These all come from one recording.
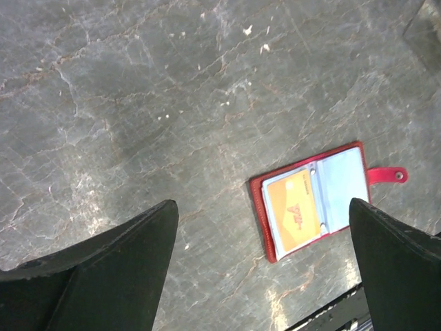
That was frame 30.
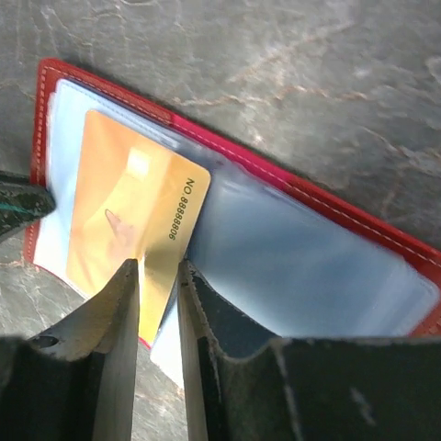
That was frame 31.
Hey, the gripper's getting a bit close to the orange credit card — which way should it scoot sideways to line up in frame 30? Right
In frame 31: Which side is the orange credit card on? Left
